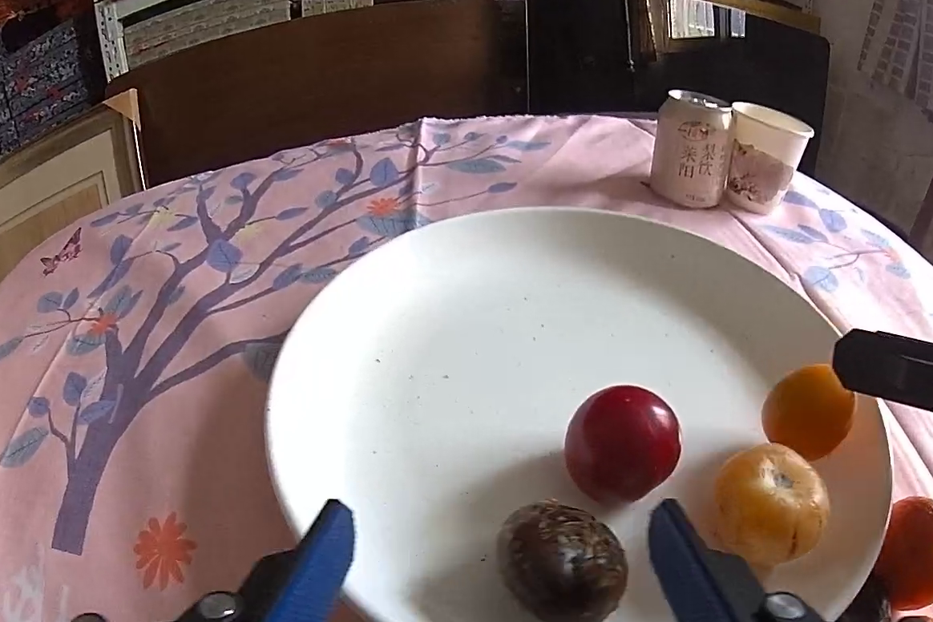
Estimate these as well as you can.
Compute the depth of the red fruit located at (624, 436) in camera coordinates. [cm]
15.4
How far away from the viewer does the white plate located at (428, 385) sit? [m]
0.213
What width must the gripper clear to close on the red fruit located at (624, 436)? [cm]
4.0
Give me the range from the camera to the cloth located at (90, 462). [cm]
18.1
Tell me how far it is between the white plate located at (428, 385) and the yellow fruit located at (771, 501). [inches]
5.7
